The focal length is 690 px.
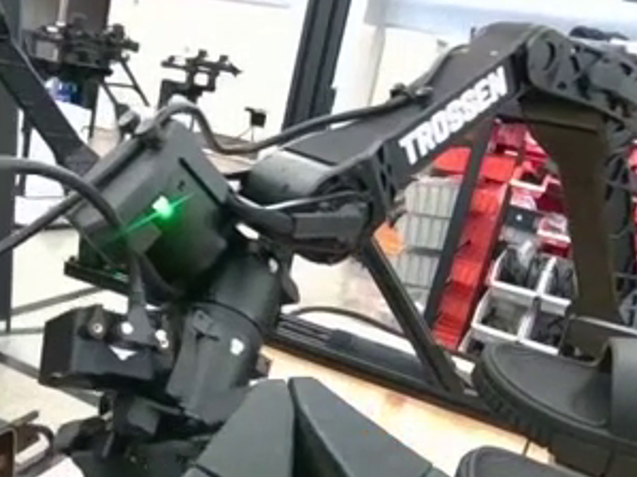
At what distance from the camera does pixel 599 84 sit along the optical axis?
1.715 feet

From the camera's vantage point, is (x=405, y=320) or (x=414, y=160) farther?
(x=405, y=320)

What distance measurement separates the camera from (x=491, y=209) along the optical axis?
2440 mm

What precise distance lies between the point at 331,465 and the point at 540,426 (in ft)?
0.945

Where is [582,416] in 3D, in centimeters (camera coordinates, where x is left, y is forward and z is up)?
(-12.1, 33.3, -8.3)

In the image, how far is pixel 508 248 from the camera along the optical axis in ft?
7.598

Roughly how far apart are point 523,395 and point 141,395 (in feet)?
0.595

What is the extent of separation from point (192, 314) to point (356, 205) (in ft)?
0.389

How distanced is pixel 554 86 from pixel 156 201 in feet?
1.036

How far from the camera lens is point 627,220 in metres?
0.605

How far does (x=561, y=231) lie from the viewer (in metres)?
2.160

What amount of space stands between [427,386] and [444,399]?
2.1 cm

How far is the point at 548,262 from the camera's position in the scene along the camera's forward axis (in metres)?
2.164

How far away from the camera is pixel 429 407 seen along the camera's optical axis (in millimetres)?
707

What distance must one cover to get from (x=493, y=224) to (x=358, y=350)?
1748 millimetres

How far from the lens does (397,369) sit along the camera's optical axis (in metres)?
0.737

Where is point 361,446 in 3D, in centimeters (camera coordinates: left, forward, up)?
(-0.5, 7.8, -2.4)

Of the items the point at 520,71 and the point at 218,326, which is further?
the point at 520,71

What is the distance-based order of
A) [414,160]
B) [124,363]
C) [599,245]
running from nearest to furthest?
[124,363]
[414,160]
[599,245]

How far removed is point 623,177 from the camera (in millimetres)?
585

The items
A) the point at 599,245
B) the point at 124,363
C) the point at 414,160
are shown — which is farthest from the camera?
the point at 599,245

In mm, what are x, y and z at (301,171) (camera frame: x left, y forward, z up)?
(11, 388, 37)
